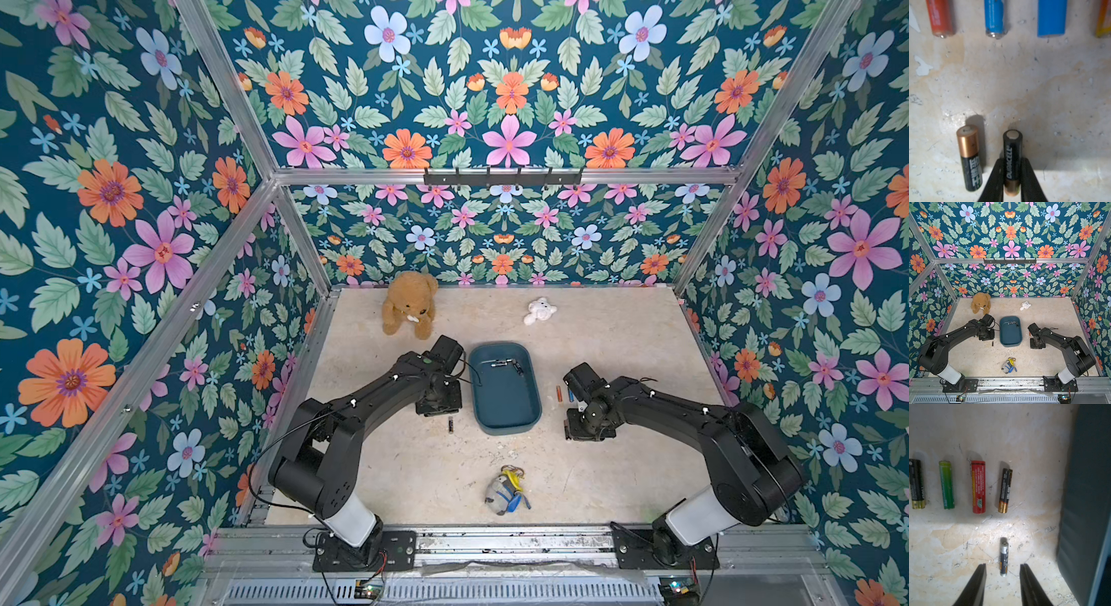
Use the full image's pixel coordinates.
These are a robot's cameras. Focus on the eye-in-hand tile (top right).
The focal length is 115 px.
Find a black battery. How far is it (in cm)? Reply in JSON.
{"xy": [1013, 147], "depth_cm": 7.5}
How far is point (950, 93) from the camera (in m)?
0.079
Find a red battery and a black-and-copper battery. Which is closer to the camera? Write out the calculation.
Red battery: at (941, 17), depth ≈ 5.8 cm
Black-and-copper battery: at (970, 159), depth ≈ 7.9 cm
Compare the depths: 5.8 < 7.9
Closer: red battery
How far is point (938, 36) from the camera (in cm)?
6.3
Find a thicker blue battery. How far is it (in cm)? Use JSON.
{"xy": [1052, 17], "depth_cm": 5.4}
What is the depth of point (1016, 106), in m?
0.080
